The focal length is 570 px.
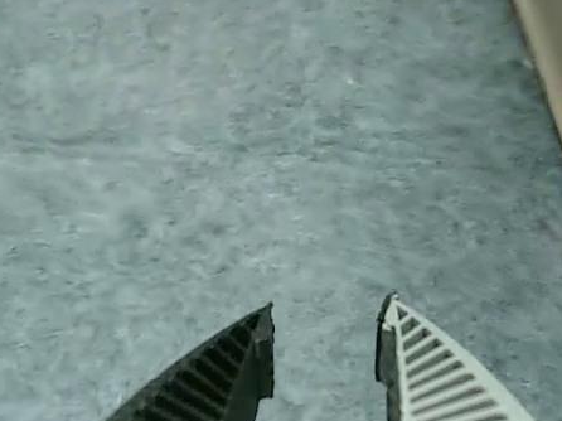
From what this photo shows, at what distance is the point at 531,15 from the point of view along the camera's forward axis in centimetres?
21.3

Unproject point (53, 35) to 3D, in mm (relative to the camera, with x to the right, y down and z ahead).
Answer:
(-93, -72, 243)

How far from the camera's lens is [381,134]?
0.697 ft

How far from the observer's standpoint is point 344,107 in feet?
0.712

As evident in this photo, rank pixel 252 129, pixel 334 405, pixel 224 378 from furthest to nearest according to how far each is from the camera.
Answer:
pixel 252 129 → pixel 334 405 → pixel 224 378

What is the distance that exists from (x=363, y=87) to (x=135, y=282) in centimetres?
11.2

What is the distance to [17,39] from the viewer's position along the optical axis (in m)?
0.244

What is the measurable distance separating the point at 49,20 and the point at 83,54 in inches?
0.91

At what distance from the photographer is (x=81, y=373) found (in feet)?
0.670

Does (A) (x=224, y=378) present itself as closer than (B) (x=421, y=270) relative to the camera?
Yes

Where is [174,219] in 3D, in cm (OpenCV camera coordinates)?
(-4.0, 0.4, 21.4)

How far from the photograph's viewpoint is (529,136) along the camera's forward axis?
0.204 metres

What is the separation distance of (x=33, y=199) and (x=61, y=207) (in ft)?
0.039

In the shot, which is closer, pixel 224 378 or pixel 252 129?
pixel 224 378

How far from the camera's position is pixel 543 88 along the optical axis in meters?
0.208

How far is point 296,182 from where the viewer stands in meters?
0.212

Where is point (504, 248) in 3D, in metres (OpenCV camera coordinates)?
(0.078, 0.013, 0.195)

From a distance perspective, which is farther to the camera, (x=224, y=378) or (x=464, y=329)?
(x=464, y=329)

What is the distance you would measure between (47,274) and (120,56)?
0.091 meters

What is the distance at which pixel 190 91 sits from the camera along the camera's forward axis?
22.7 cm

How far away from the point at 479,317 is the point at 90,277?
14.0 cm

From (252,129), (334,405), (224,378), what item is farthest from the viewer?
(252,129)

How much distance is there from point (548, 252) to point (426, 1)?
0.350ft
